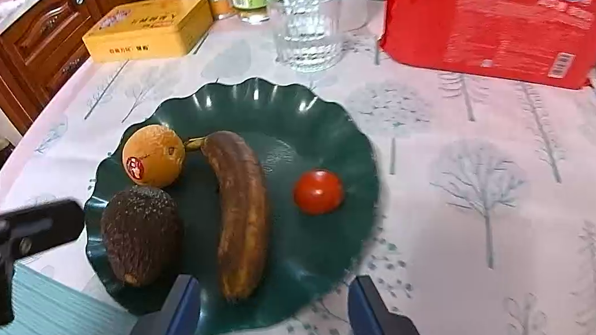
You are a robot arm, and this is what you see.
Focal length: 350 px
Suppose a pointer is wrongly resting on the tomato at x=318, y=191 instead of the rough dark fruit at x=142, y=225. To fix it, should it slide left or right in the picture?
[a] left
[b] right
a
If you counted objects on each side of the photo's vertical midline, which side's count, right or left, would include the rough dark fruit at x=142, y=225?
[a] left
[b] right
a
